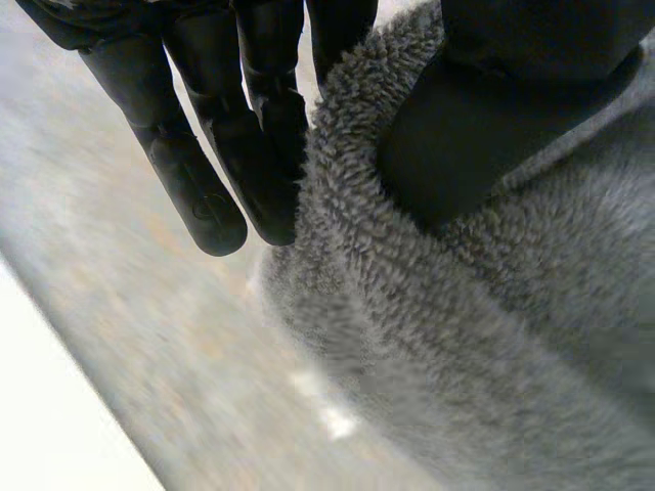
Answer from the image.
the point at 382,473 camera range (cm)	55.2
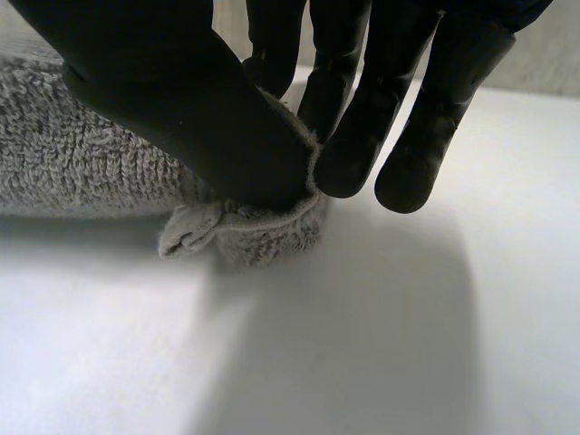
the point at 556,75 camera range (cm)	51.1
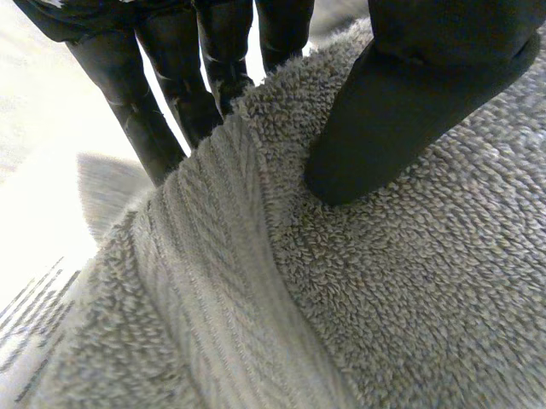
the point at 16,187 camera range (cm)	46.3
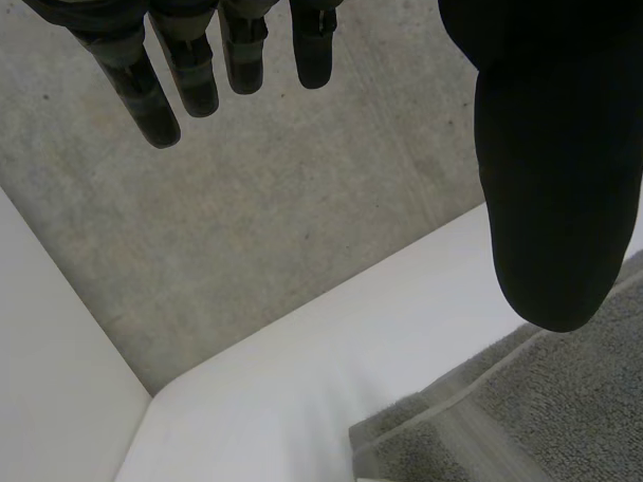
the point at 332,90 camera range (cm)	66.4
